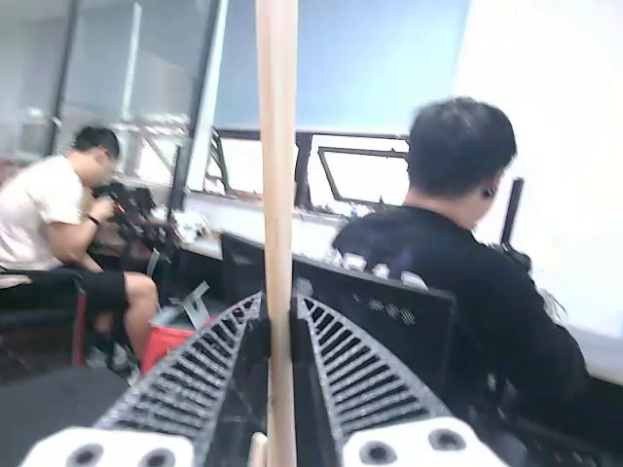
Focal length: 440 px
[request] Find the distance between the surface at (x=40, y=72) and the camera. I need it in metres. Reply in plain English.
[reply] The camera sees the surface at (x=40, y=72) at a depth of 2.60 m.
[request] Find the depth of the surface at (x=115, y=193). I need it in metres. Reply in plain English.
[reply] Measured from the camera, the surface at (x=115, y=193) is 1.97 m away.
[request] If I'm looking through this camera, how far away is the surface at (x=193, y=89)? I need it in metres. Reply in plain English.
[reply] Relative to the camera, the surface at (x=193, y=89) sits at a depth of 3.04 m.
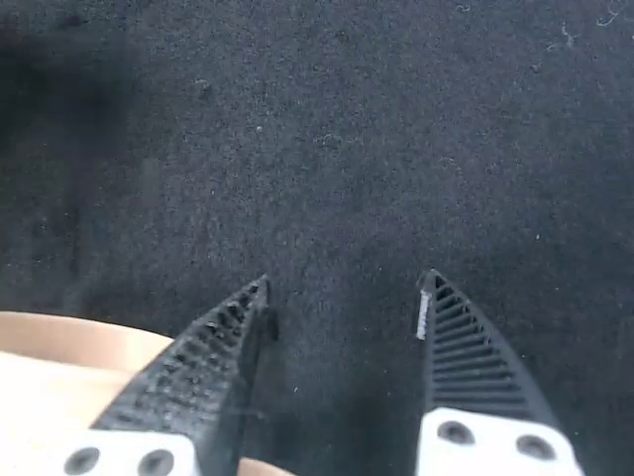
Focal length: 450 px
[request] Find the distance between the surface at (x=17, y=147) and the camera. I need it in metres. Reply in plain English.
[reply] The camera sees the surface at (x=17, y=147) at a depth of 0.20 m.
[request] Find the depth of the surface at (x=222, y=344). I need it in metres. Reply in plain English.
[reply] Measured from the camera, the surface at (x=222, y=344) is 0.10 m away.
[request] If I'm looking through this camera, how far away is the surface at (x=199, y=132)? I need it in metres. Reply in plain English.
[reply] Relative to the camera, the surface at (x=199, y=132) sits at a depth of 0.20 m.
